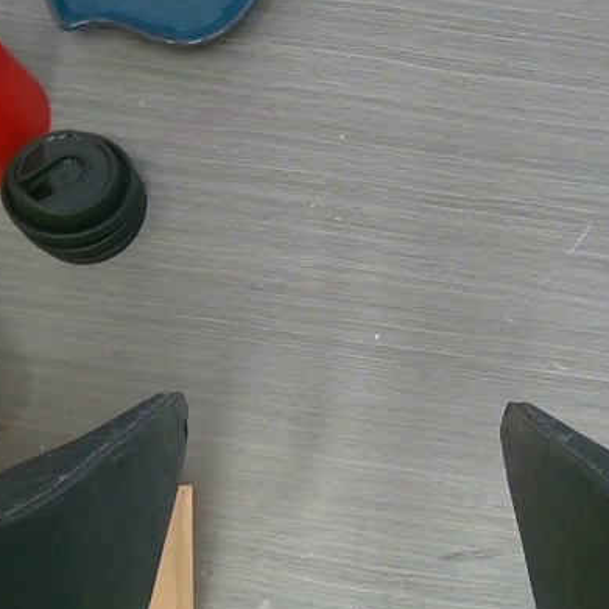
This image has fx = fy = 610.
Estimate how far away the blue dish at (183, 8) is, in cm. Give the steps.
True size ≈ 14.4 cm
Edge pixels: (50, 7), (249, 7)
Size in pixels = 249 - 50 = 199 px
Distance = focal length * true size / size in pixels = 610 * 14.4 / 199 = 44.1 cm
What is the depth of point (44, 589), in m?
0.083
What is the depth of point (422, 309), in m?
0.441
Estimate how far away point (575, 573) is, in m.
0.102
